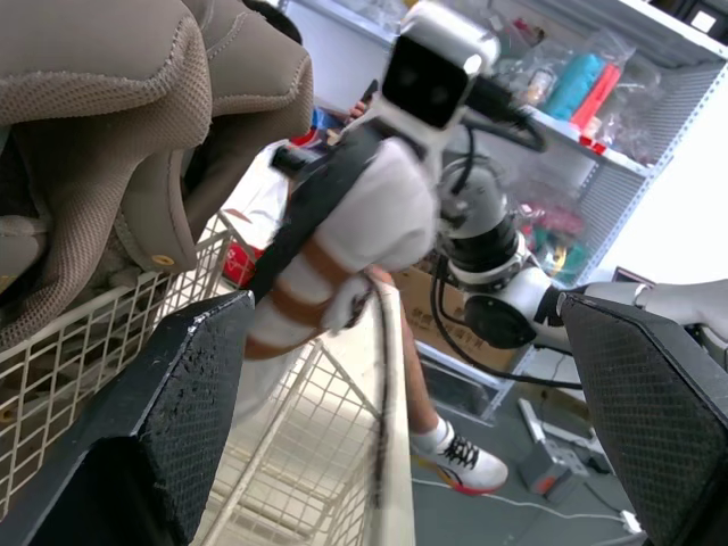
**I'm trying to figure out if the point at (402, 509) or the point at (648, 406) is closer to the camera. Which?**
The point at (648, 406)

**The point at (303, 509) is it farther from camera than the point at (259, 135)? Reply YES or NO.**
YES

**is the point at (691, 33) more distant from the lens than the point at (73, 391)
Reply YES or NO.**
YES

